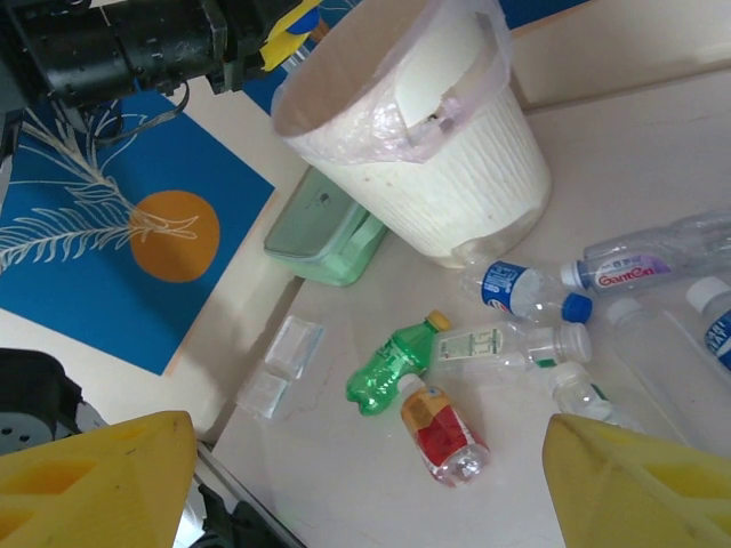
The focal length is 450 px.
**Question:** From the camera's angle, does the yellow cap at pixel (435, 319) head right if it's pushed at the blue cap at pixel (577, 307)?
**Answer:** yes

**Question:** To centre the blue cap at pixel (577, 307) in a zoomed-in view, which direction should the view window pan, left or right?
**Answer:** right

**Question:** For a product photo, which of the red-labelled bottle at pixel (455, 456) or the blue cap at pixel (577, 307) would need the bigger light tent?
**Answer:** the red-labelled bottle

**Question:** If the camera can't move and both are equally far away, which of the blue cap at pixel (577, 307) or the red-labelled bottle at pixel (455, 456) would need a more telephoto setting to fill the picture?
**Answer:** the blue cap

